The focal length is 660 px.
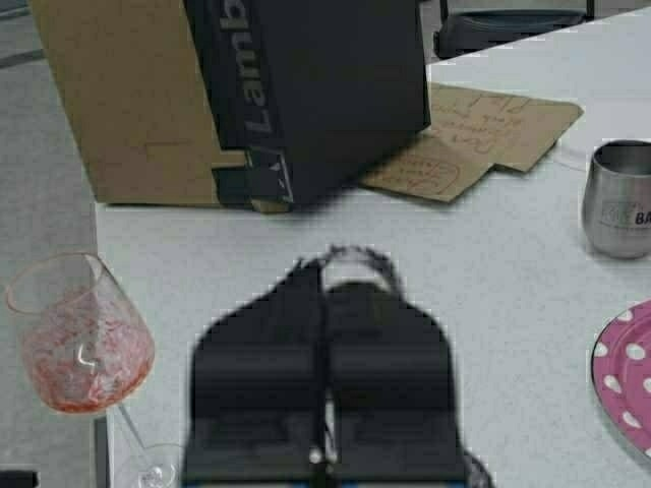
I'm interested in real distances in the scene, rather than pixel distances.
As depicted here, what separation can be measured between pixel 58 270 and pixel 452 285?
37.9cm

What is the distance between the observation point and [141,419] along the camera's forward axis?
0.565 metres

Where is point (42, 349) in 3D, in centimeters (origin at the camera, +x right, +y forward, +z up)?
(-17.9, 36.5, -6.8)

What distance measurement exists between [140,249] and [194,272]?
0.321ft

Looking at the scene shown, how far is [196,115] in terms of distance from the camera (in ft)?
2.471

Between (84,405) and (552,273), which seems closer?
(84,405)

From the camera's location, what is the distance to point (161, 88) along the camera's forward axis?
74.9 centimetres

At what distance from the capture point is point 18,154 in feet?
9.914

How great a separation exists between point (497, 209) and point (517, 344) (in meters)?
0.213

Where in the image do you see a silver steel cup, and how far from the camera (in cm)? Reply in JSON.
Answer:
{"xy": [618, 198], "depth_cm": 61.5}

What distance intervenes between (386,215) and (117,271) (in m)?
0.320

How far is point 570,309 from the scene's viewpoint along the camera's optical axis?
0.612 meters

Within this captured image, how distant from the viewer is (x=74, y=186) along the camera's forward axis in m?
2.683

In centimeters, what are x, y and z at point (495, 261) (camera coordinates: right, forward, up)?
(14.3, 68.1, -3.5)

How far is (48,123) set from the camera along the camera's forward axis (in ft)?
10.789

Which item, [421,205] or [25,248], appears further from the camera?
[25,248]

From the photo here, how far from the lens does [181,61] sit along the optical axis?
0.725 metres

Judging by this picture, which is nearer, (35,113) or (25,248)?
(25,248)

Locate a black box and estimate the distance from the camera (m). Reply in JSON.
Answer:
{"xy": [304, 90], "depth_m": 0.709}
